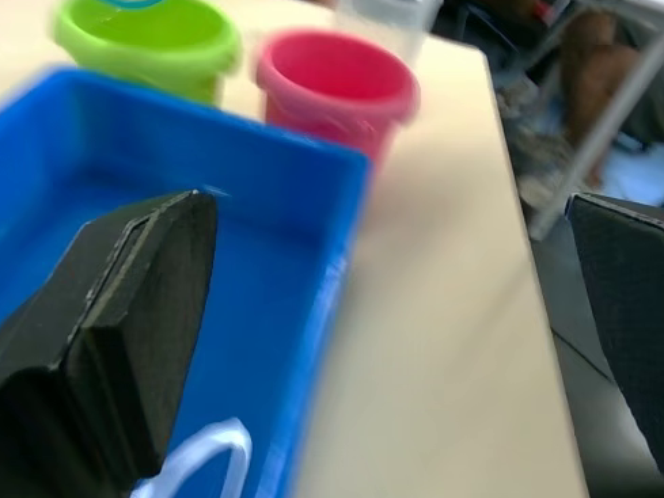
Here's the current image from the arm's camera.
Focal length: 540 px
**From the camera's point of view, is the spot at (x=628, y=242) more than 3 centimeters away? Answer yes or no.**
Yes.

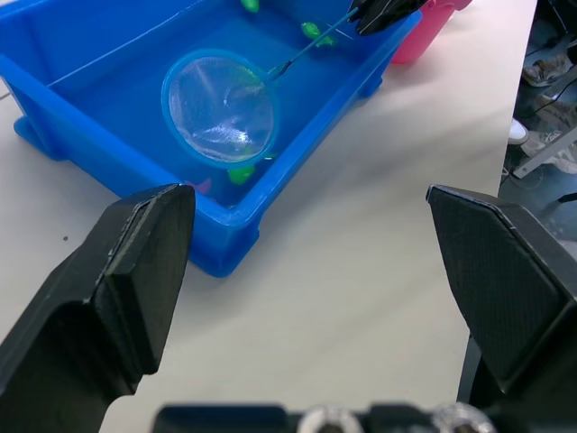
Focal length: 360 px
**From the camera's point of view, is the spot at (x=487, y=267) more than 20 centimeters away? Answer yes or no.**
No.

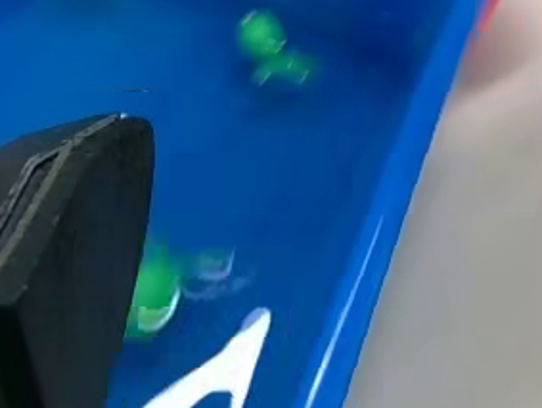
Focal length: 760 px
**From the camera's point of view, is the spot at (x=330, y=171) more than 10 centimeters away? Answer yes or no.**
Yes.

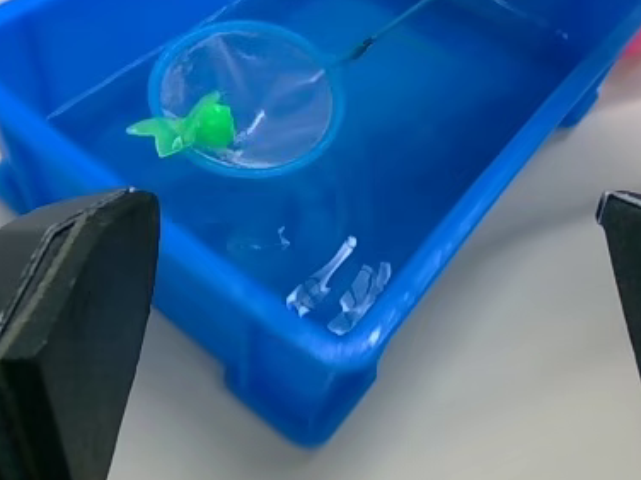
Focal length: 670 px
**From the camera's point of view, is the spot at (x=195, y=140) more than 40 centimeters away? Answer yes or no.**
No.

